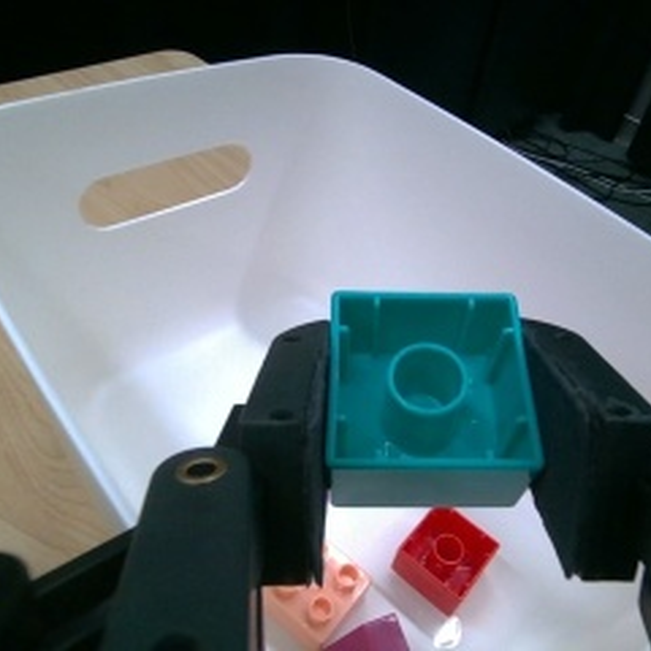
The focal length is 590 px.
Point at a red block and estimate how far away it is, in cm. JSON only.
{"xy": [448, 549], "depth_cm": 24.7}
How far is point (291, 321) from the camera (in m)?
0.343
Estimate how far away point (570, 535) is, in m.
0.072
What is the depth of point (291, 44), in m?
1.438
